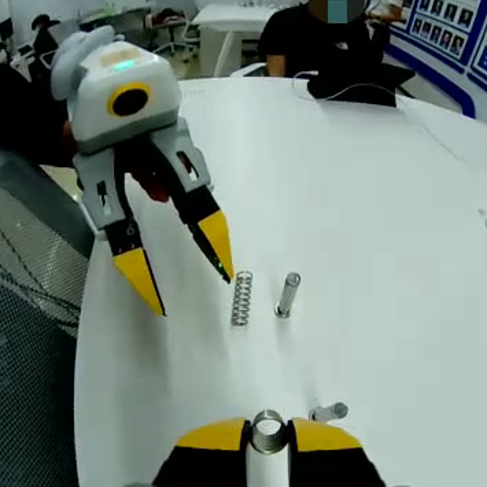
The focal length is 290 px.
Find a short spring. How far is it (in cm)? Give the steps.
Location: (242, 301)
Edges: (238, 326), (245, 271)
Size in the image = √((245 - 238)² + (326 - 271)²) = 55 px
Real size ≈ 5.4 cm
Distance = focal length · real size / size in the image = 290 · 5.4 / 55 = 28.5 cm
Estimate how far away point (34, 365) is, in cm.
20.3
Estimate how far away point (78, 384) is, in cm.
21.4
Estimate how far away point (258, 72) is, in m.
1.007
